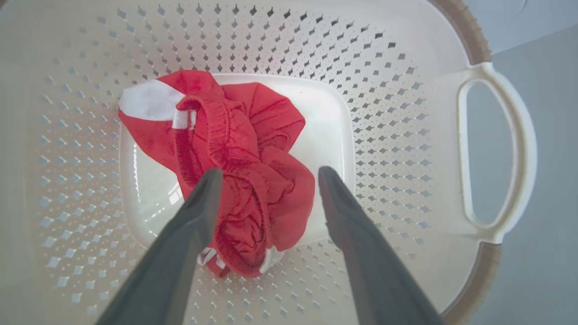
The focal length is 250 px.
In this photo, of the clothes at (245, 136) and point (326, 91), the more distant one is point (326, 91).
The camera is separated from the basket at (392, 102) by 25.1 cm.
Relative to the camera, point (110, 214) sits at a depth of 20.3 cm.
The actual distance between the clothes at (245, 136) and the basket at (392, 102) is close to 14.9 cm.
Point (517, 293) has a depth from the camera of 37.5 cm.
In the depth comparison of point (400, 231) and point (225, 31), the closer one is point (225, 31).
The z-distance from the camera to point (403, 26) is 18.9 cm.
The camera sees point (308, 37) at a depth of 21.4 cm.
